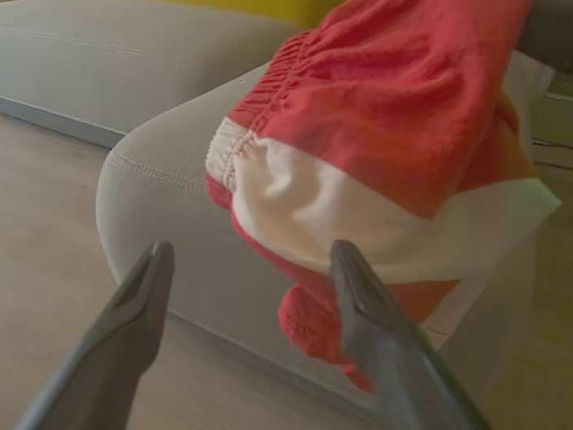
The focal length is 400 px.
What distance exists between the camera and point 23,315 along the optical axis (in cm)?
70.4

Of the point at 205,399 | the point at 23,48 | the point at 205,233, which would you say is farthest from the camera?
the point at 23,48

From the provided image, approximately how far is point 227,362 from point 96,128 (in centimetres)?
80.9

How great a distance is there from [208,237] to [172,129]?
0.168 meters

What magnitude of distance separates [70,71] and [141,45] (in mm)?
250

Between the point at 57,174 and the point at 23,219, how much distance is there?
21.1 cm

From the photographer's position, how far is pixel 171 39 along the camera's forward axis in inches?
37.76

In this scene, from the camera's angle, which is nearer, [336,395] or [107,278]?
[336,395]

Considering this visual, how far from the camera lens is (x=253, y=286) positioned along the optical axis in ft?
1.580

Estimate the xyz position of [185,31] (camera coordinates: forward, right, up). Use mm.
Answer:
(998, -262, 474)

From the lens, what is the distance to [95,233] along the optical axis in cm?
89.9

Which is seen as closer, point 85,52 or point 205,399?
point 205,399

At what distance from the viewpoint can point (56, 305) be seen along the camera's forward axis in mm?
728

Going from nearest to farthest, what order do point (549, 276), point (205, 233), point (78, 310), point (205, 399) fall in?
point (205, 233) < point (205, 399) < point (78, 310) < point (549, 276)

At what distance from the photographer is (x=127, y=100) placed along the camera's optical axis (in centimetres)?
100.4

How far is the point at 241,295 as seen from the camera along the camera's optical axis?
500mm

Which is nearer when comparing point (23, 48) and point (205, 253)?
point (205, 253)

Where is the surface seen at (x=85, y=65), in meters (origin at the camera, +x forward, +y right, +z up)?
(1.011, -0.536, 0.397)

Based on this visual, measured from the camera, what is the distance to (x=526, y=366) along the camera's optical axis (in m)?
0.714

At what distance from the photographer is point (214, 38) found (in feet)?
3.172

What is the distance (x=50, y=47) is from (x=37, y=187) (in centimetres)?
39.2

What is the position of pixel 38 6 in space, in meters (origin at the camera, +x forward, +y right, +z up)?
(1.203, -0.803, 0.675)

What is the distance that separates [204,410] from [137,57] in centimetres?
80.2
